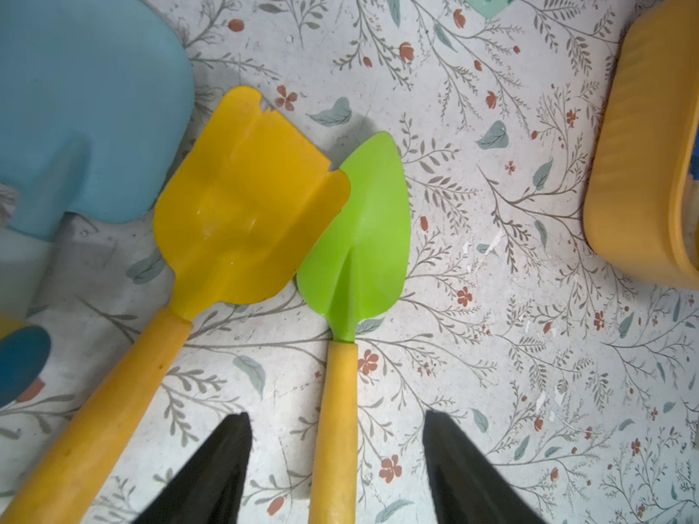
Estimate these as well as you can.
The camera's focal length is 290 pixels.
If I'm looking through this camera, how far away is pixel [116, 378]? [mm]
About 113 mm.

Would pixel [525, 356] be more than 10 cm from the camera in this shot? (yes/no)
Yes.

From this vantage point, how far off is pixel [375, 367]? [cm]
About 18.8 cm.

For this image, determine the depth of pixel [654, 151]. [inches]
About 9.0 in.

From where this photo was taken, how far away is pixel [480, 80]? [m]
About 0.213 m.

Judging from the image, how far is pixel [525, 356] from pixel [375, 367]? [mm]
About 142 mm.

